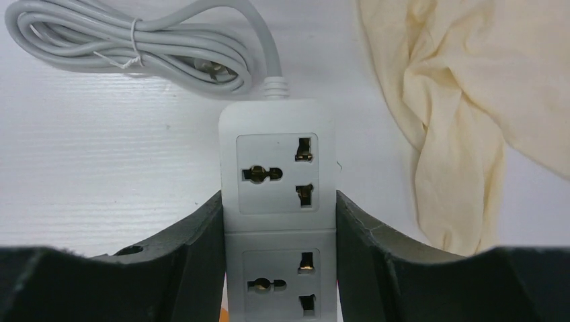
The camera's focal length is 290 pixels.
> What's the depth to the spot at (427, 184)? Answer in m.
~0.282 m
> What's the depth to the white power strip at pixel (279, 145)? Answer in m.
~0.119 m
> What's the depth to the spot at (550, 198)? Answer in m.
~0.334 m
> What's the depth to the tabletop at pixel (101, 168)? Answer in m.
~0.237 m
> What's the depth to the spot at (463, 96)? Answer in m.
~0.273 m
